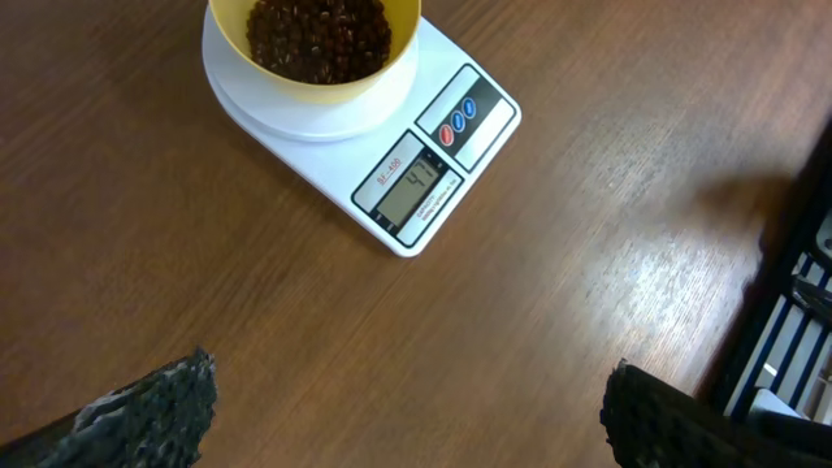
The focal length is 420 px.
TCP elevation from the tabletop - 208 millimetres
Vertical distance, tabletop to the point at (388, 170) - 22 millimetres
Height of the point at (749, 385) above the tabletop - 17 millimetres
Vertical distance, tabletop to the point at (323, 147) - 25 millimetres
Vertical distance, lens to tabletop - 306 millimetres
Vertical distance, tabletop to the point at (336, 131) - 34 millimetres
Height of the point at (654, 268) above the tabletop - 0 millimetres
